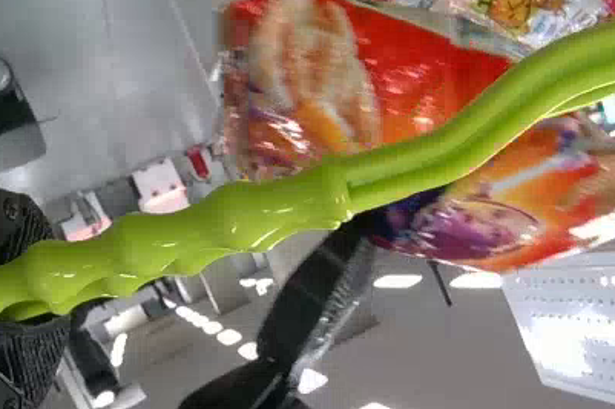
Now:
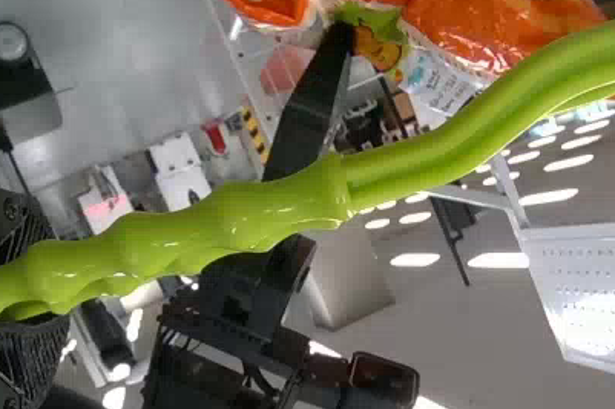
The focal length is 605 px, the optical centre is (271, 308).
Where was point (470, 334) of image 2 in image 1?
[453, 355]
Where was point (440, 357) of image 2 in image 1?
[425, 378]
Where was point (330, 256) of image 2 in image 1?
hidden
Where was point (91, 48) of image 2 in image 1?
[74, 78]
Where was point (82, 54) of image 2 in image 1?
[65, 84]
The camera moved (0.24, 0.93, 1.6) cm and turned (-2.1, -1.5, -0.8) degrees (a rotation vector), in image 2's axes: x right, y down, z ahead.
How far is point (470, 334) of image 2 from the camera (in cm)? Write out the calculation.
Match in image 1: (453, 355)
Lens distortion: small
Without the rotation = (453, 355) rotated by (2.1, 1.5, 0.8) degrees = (469, 336)
Shift in y = 336 - 334 = 2 px, too small to triangulate
Depth ≈ 409.0 cm
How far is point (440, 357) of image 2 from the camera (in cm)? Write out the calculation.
Match in image 1: (425, 378)
Lens distortion: small
Without the rotation = (425, 378) rotated by (2.1, 1.5, 0.8) degrees = (441, 358)
Shift in x = 441 - 440 = 1 px, too small to triangulate
Depth ≈ 397.1 cm
